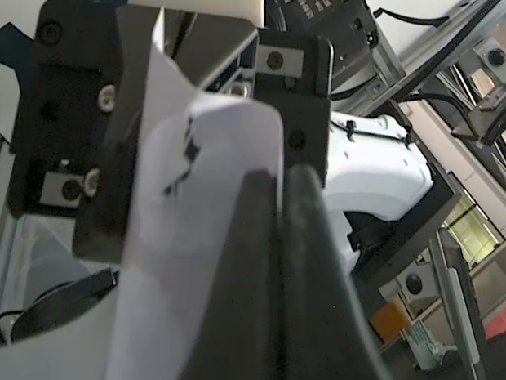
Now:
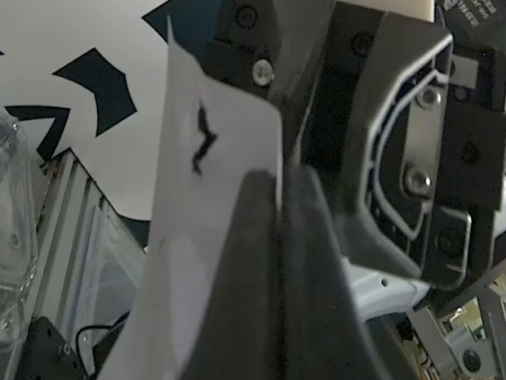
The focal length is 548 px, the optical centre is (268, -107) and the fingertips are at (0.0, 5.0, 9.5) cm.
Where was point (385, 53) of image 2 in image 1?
[193, 58]
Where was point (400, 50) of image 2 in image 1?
[207, 53]
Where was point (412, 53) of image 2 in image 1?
[217, 56]
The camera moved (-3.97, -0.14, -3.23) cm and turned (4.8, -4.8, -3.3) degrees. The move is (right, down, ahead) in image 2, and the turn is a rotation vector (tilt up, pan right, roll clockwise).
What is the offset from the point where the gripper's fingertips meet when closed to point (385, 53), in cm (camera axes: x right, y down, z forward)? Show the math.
In image 1: (193, 58)
Lens distortion: small
With the camera's turn undone = (193, 58) rotated by (-4.8, 4.8, 3.3) degrees = (227, 104)
Disparity in x = 227 − 385 = -158 px
Pixels from centre = 227 − 268 = -41 px
Depth = (focal length × move right − pixels from centre × move ahead) ÷ disparity = (548 × (-3.97) − (-41) × (-3.23)) ÷ (-158) = (-2175.56 − 132.43) ÷ (-158) = -2307.99 ÷ (-158) = 14.6 cm
Right of the camera ≈ 3.1 cm
Down from the camera ≈ 4.0 cm
Offset = (right, down, depth) − fingertips = (3.1, 4.0, 14.6) − (0.0, 5.0, 9.5) = (3.1, -1.0, 5.1) cm
Between the fingers? no
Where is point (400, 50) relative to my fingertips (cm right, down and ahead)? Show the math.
In image 1: (207, 53)
Lens distortion: small
With the camera's turn undone = (207, 53) rotated by (-4.8, 4.8, 3.3) degrees = (241, 100)
Disparity in x = 241 − 400 = -159 px
Pixels from centre = 241 − 268 = -27 px
Depth = (focal length × move right − pixels from centre × move ahead) ÷ disparity = (548 × (-3.97) − (-27) × (-3.23)) ÷ (-159) = (-2175.56 − 87.21) ÷ (-159) = -2262.77 ÷ (-159) = 14.2 cm
Right of the camera ≈ 3.4 cm
Down from the camera ≈ 3.8 cm
Offset = (right, down, depth) − fingertips = (3.4, 3.8, 14.2) − (0.0, 5.0, 9.5) = (3.4, -1.2, 4.7) cm
Between the fingers? no
